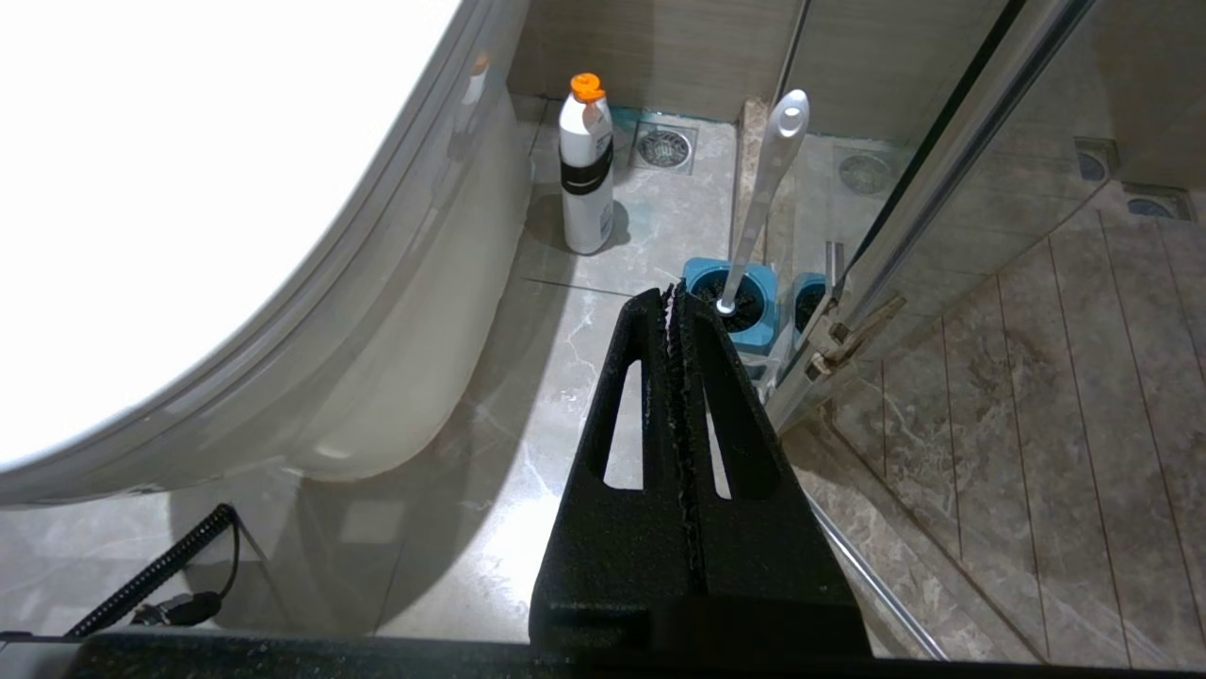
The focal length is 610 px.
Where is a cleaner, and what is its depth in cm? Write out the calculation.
Pixel: (588, 152)
Edges: (561, 164), (612, 162)
Size in pixels = √((612 − 561)² + (164 − 162)²) = 51 px
Actual size ≈ 6.0 cm
Depth = focal length × actual size ÷ size in pixels = 610 × 6.0 ÷ 51 = 71.8 cm
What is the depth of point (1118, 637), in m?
0.59
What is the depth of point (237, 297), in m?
0.32
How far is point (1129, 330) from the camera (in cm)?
76.2
